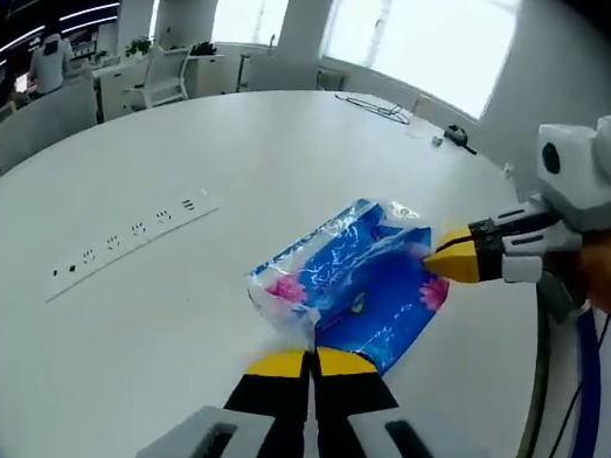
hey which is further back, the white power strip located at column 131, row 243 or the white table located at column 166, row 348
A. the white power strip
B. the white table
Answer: A
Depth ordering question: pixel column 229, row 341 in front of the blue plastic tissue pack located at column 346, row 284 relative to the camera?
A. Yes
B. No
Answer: B
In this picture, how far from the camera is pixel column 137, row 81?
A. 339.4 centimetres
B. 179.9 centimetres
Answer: B
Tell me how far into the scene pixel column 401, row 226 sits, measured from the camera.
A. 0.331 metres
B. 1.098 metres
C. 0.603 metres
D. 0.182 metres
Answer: D
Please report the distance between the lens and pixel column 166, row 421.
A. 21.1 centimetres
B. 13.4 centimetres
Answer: B
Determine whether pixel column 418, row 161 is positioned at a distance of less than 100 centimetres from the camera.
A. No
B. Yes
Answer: B
